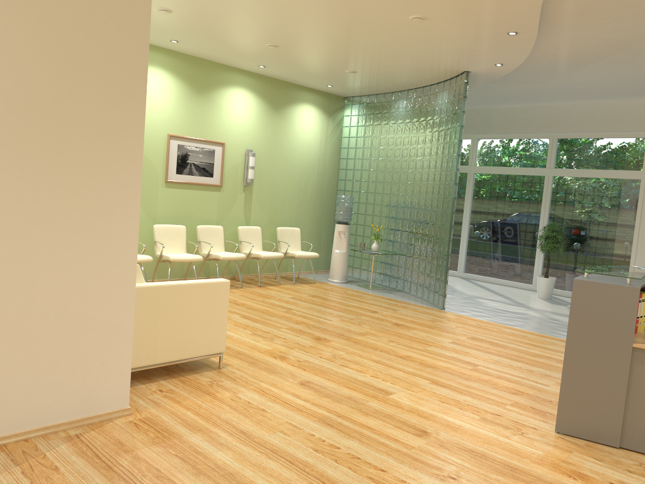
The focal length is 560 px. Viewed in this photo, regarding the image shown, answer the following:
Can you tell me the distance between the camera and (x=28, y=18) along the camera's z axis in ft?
9.49

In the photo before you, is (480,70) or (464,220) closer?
(480,70)

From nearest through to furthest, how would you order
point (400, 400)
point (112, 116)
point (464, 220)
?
point (112, 116) → point (400, 400) → point (464, 220)

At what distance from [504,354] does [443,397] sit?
5.69 feet

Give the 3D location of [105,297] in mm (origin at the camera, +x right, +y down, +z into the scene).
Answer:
(-1309, 333, 3370)

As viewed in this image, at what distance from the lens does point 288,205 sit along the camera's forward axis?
9.87 meters

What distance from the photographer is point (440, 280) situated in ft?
26.6

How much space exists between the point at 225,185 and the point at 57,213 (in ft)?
19.0

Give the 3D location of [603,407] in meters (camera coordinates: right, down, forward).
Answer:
(1.86, 1.10, 3.71)

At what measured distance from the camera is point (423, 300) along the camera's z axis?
866cm

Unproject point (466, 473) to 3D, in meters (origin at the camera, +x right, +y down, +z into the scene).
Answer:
(0.81, 1.31, 3.16)

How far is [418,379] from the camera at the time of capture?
478 cm

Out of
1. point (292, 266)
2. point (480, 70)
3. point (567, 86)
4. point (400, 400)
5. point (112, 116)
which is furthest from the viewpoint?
point (292, 266)

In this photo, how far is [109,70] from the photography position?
3.22 m

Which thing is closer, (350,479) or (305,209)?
(350,479)

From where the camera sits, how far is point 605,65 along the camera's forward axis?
736 cm

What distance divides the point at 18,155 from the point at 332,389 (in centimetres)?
272

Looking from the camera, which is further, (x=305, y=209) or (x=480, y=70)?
(x=305, y=209)

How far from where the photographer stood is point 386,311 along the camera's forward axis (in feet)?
24.9

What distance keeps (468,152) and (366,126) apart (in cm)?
276

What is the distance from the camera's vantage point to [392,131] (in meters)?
9.65

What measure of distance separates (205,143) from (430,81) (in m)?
3.56

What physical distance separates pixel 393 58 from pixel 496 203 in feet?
16.2
